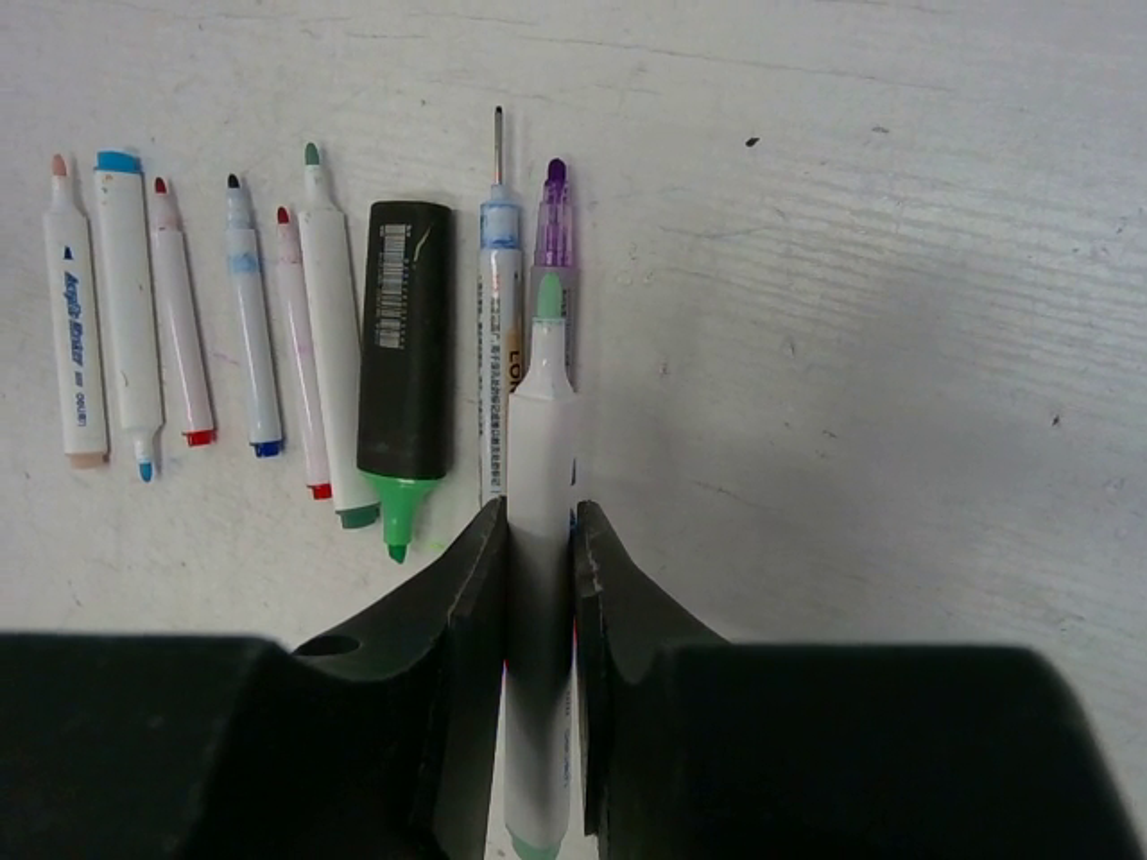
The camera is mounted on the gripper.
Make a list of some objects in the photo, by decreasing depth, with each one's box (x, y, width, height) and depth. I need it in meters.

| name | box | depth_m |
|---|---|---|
| white red-tipped marker | [151, 177, 64, 269] | 0.231 |
| white red-tipped marker | [276, 206, 56, 294] | 0.208 |
| black green highlighter | [357, 201, 96, 362] | 0.189 |
| white blue pen | [479, 106, 44, 399] | 0.179 |
| purple pen | [527, 159, 52, 228] | 0.174 |

